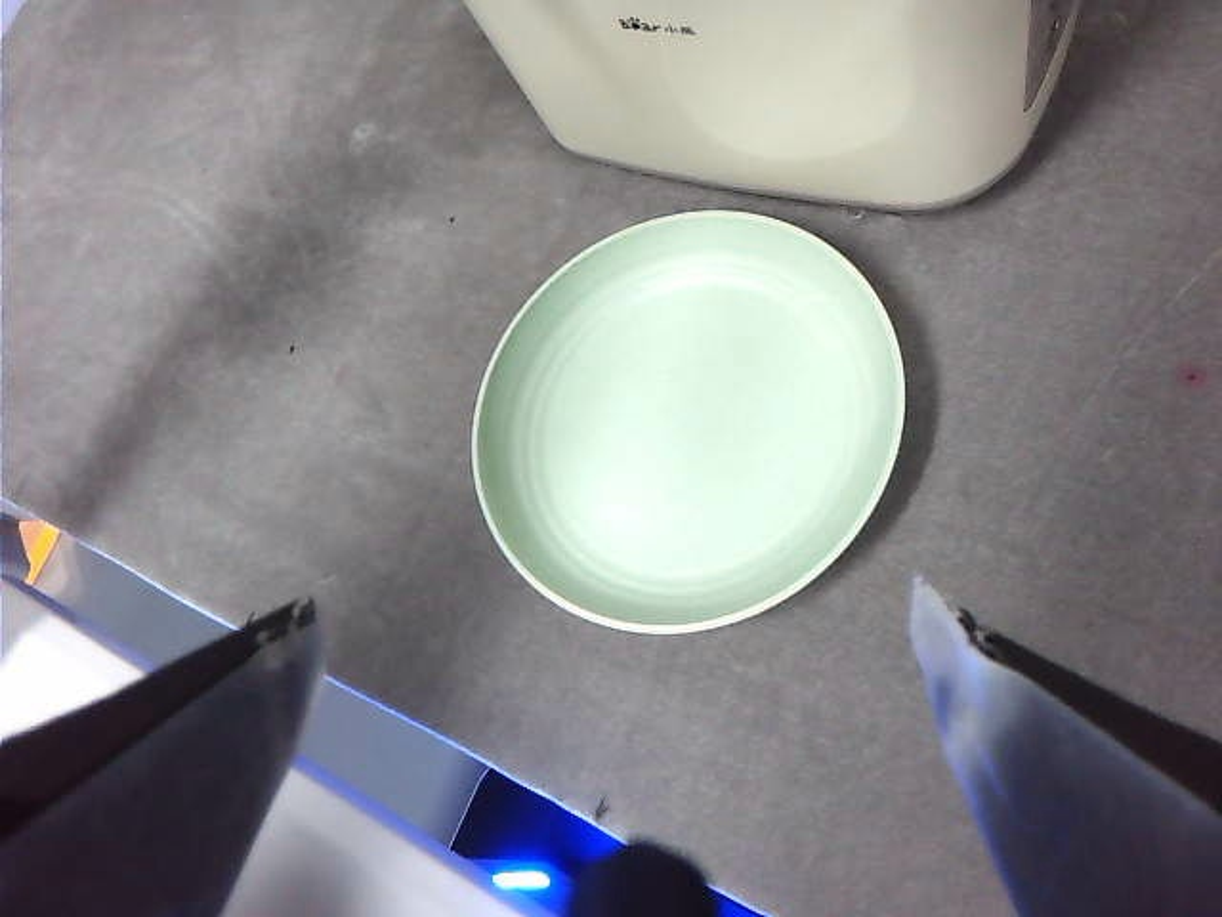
The breadth of the plate is about 19.6 centimetres.
The distance between the lens and the plate is 39.8 centimetres.
